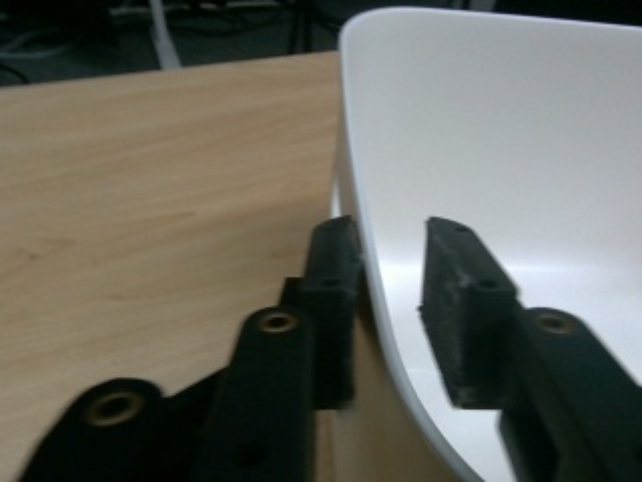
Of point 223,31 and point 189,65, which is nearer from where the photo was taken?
point 189,65

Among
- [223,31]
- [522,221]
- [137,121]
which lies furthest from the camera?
[223,31]

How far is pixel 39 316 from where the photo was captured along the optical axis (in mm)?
236

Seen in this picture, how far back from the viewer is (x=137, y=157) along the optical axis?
12.97 inches

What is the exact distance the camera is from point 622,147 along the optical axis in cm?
22.7

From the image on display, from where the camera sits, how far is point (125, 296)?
0.813 feet

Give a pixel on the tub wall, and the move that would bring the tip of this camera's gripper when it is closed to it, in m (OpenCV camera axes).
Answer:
[574, 151], offset (0.121, -0.056, 0.115)

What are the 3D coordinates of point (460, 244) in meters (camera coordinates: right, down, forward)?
(0.030, 0.001, 0.091)

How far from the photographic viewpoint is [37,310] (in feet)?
0.783

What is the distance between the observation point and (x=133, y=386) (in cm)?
6.5

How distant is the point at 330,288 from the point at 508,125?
0.602 feet

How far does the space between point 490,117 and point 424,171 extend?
4.3cm

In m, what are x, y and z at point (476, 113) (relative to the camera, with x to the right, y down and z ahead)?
(0.079, -0.065, 0.216)

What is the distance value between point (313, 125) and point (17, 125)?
228 millimetres

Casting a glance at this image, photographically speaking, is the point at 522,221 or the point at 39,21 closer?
the point at 522,221

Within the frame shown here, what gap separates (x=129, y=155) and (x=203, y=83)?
0.118m

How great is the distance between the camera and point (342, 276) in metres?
0.082

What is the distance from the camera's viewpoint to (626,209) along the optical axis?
0.814 ft
